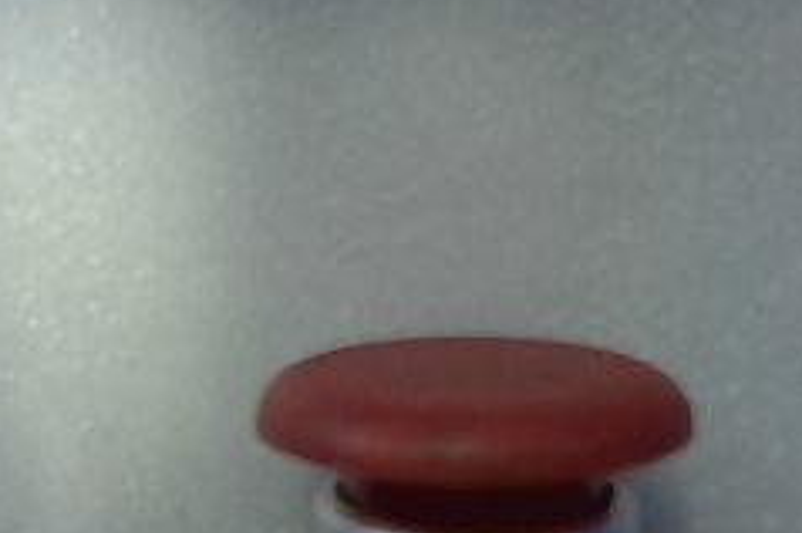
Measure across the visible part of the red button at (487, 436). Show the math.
True size ≈ 3.8 cm
Edges: (264, 436), (692, 436)
Size in the image = 692 − 264 = 428 px
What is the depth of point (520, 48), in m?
0.158
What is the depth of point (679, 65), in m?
0.158
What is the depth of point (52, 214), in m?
0.159
